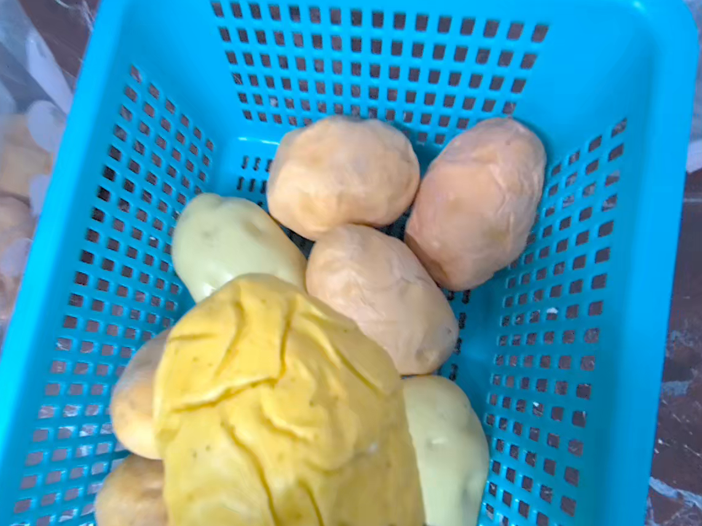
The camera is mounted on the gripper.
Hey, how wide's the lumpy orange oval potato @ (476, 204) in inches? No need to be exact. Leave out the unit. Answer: 2
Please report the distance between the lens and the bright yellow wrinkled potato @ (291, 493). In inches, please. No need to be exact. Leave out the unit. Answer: 3
